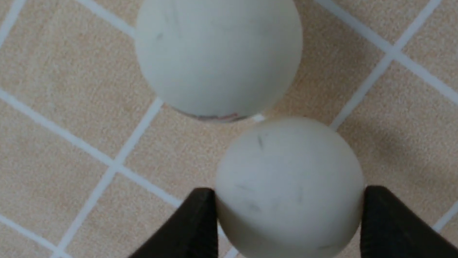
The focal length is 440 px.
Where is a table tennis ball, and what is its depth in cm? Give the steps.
Location: (289, 183)
Opposite edges: (216, 194), (362, 194)
Size in pixels = 362 - 216 = 146 px
Real size ≈ 3.4 cm
Depth = focal length * real size / size in pixels = 440 * 3.4 / 146 = 10.2 cm
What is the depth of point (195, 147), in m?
0.14
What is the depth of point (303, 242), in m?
0.10
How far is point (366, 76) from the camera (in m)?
0.13
